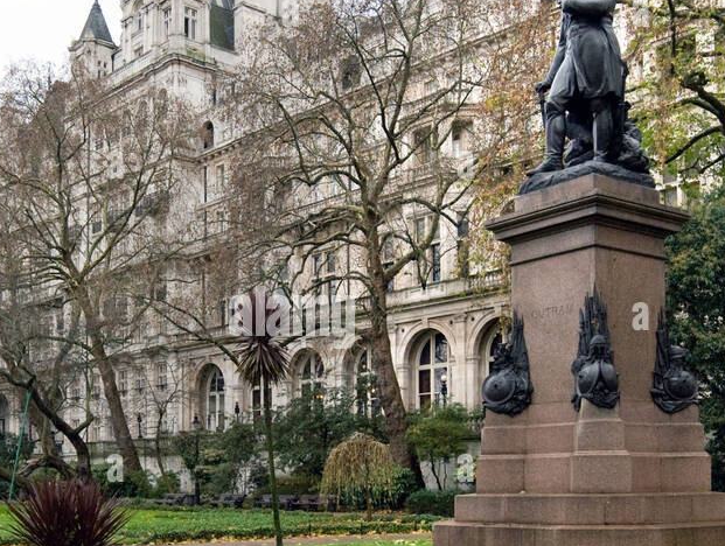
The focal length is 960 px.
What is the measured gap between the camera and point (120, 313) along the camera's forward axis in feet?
131

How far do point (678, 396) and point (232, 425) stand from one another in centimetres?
2752

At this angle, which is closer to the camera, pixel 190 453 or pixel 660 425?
pixel 660 425

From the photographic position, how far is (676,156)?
988 inches

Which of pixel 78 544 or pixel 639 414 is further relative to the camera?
pixel 639 414

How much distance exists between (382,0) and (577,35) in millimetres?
17792

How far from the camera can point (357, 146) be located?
33076 mm

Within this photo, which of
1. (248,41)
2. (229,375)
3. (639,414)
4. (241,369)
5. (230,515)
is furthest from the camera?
(229,375)

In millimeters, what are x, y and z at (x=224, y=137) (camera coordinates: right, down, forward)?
(-8129, -7882, 56627)

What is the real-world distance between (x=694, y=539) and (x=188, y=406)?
157 feet

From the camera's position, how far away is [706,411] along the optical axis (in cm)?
2483

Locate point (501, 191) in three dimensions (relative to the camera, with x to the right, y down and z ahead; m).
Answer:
(3.44, -1.98, 24.65)

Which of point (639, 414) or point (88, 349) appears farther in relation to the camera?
point (88, 349)

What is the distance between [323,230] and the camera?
117 ft

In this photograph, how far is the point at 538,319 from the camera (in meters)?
13.3

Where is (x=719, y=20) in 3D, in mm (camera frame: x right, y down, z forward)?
(8655, -6081, 24845)

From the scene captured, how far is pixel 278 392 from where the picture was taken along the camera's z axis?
164ft

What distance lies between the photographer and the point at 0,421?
7029 centimetres

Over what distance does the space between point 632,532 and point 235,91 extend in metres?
23.2

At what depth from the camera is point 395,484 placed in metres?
27.1

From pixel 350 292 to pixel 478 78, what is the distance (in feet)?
58.0

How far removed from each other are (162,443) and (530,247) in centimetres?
3639

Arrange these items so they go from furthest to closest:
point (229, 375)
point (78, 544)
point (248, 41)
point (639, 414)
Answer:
point (229, 375) > point (248, 41) > point (639, 414) > point (78, 544)
